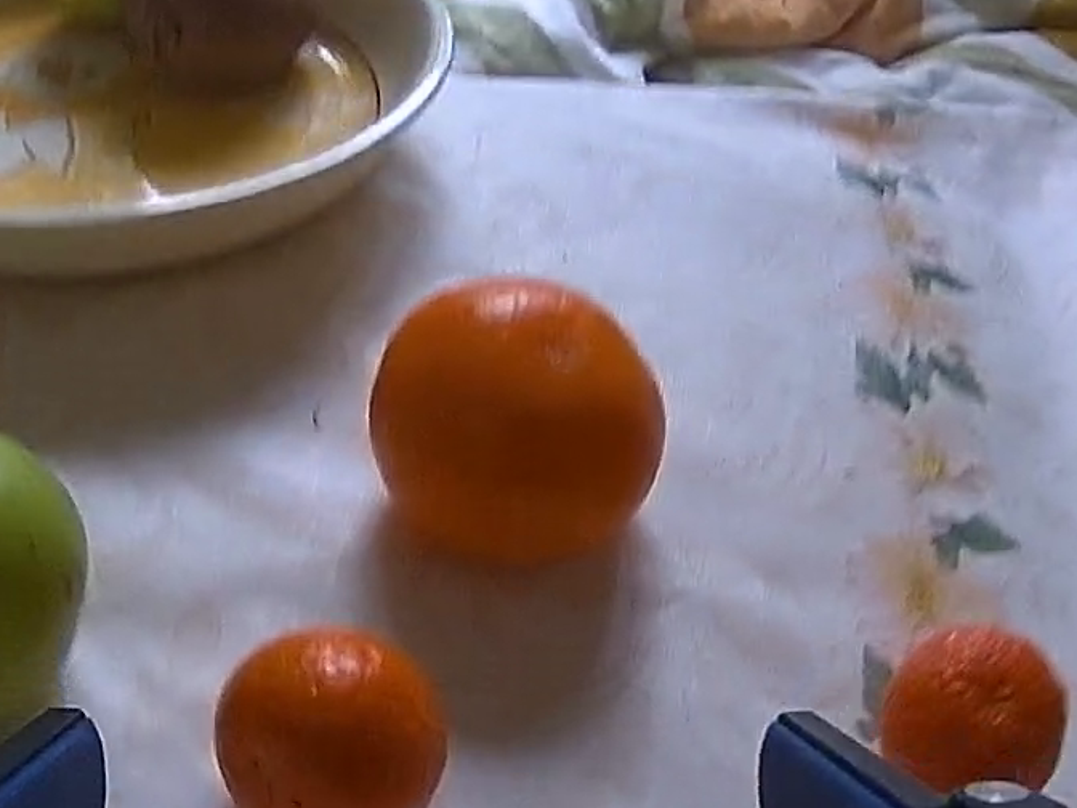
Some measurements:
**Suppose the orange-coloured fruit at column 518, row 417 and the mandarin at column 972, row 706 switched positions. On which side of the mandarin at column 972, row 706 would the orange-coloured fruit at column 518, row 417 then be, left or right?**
right

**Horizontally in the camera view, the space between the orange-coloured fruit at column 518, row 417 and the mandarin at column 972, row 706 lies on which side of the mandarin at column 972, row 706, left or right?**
left

